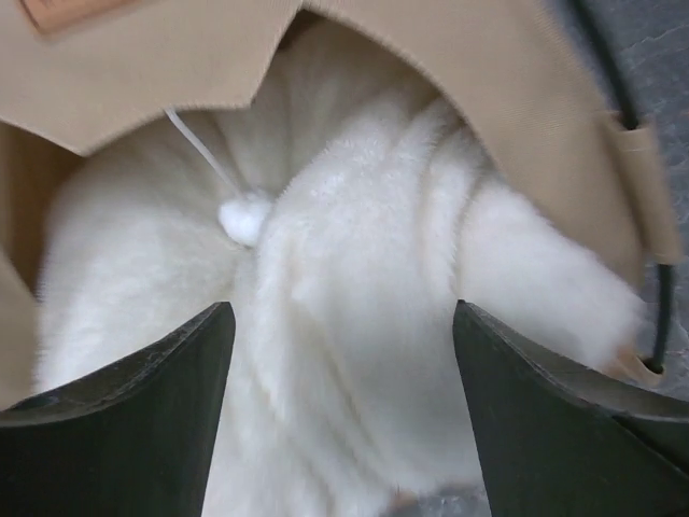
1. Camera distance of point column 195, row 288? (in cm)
24.0
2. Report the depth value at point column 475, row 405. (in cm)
12.6
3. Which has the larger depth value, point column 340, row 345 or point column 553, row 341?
point column 340, row 345
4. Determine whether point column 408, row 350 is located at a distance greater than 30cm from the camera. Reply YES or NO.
NO.
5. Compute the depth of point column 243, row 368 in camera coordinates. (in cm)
18.3
